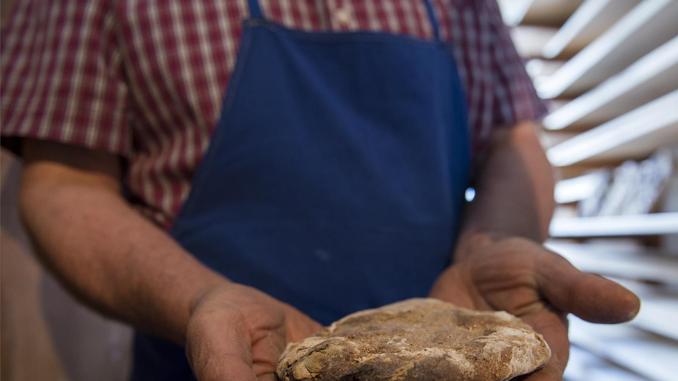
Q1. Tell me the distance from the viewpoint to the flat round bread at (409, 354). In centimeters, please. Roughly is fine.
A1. 37 cm.

